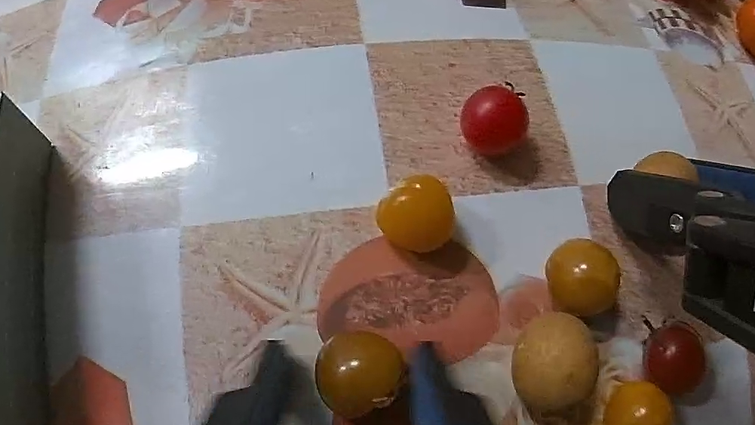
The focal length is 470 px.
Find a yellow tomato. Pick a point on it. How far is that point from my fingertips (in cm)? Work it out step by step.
Where the fingertips would meet: at (349, 356), depth ≈ 13.1 cm
Yellow tomato: at (359, 373), depth ≈ 10.8 cm
Ahead = object depth - fingertip depth = 10.8 - 13.1 = -2.3 cm
Right of the fingertips ≈ 0.2 cm
Down from the fingertips ≈ -0.2 cm
Total distance = sqrt(ahead^2 + right^2 + down^2) = sqrt((-2.3)^2 + 0.2^2 + (-0.2)^2) = 2.3 cm
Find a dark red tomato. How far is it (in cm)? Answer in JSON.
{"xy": [674, 359], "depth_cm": 11.0}
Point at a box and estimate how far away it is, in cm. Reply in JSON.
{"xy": [14, 248], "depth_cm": 11.8}
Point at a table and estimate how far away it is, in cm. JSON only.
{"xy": [271, 112], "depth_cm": 15.1}
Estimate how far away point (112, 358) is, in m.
0.126
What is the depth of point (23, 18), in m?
0.168
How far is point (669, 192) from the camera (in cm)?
10.8
